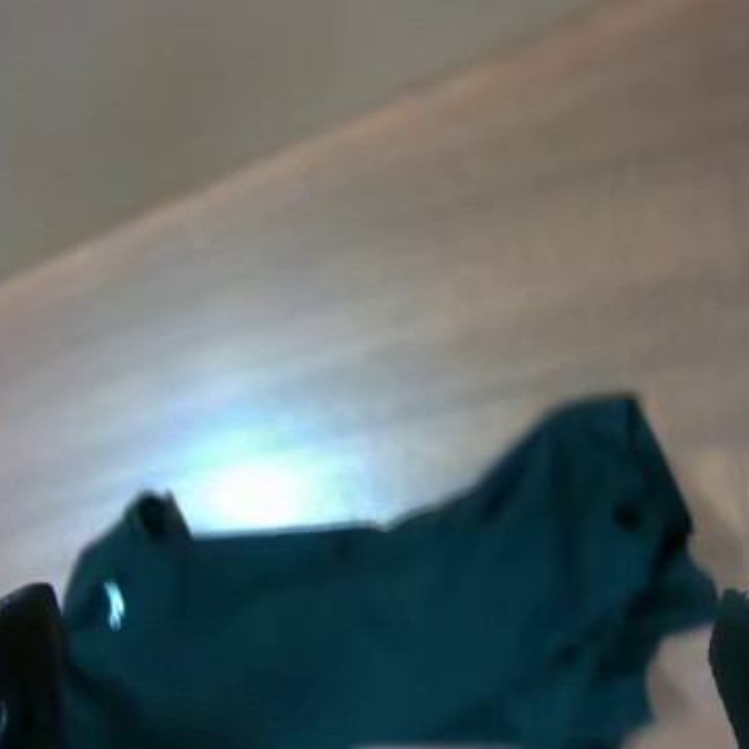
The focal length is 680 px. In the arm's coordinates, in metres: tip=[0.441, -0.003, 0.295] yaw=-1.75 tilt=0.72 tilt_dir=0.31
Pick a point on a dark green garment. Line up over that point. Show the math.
Dark green garment: at (458, 627)
Where the gripper would land: (616, 537)
Offset right in the image ≈ -0.088 m
Offset up in the image ≈ -0.052 m
Image right, in the arm's axes = (cos(yaw), sin(yaw)) = (cos(-1.75), sin(-1.75)) = (-0.178, -0.984)
Image up, in the arm's axes = (-sin(yaw), cos(yaw)) = (0.984, -0.178)
Move = offset right * image right + offset up * image up = -0.088 * (-0.178, -0.984) + (-0.052) * (0.984, -0.178) = (-0.036, 0.096) m
Goal = tip + move = (0.441, -0.003) + (-0.036, 0.096) = (0.405, 0.093) m
Length of the move = sqrt((-0.036)^2 + 0.096^2) = 0.103 m
Lined up before moving (within 0.02 m)? 0.103 >= 0.02, so no
